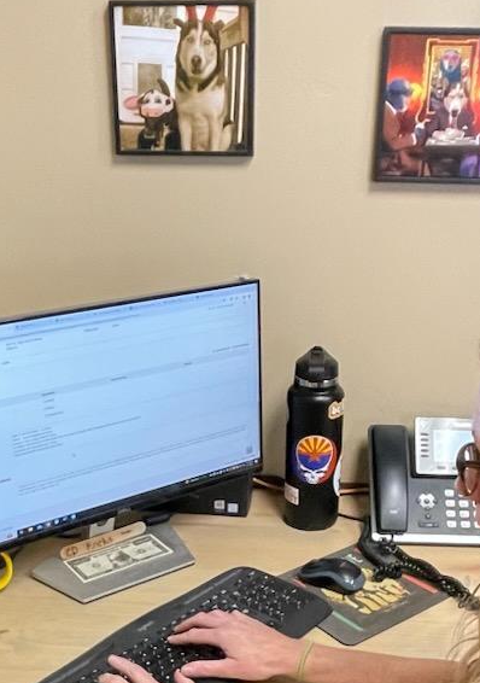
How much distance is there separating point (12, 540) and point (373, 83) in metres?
0.94

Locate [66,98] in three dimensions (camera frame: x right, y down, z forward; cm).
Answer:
(-29, -41, 155)

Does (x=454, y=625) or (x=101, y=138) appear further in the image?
(x=101, y=138)

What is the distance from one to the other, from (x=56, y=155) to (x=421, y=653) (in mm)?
1047

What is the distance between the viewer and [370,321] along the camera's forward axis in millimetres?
1606

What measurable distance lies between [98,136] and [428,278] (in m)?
0.64

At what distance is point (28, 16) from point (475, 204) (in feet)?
2.70

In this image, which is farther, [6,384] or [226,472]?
[226,472]

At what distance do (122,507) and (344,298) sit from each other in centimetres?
57

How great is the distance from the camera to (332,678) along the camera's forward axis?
1.08 m

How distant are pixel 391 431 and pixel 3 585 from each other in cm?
74

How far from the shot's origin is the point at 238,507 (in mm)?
1532

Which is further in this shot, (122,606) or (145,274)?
(145,274)

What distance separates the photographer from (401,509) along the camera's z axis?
147cm

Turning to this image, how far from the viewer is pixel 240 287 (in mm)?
1406

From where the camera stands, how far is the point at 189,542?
145cm

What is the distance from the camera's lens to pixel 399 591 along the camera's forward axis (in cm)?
131

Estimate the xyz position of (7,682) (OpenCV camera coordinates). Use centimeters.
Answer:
(-30, 44, 109)

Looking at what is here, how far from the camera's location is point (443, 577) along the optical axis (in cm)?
133

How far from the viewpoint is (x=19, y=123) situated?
5.15ft

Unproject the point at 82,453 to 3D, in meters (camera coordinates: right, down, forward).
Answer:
(-0.24, 0.17, 1.30)
